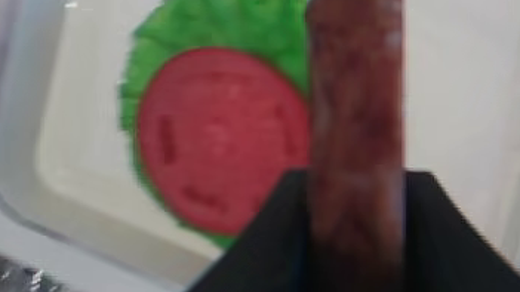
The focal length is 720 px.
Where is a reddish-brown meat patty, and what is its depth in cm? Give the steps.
Pixel: (359, 79)
Endpoints: (308, 184), (403, 184)
Apparent span = 403 - 308 = 95 px
Real span: about 1.2 cm
Distance from the camera = focal length * real span / apparent span = 720 * 1.2 / 95 = 9.1 cm
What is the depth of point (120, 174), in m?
0.358
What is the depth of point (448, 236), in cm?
9.4
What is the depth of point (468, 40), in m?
0.308
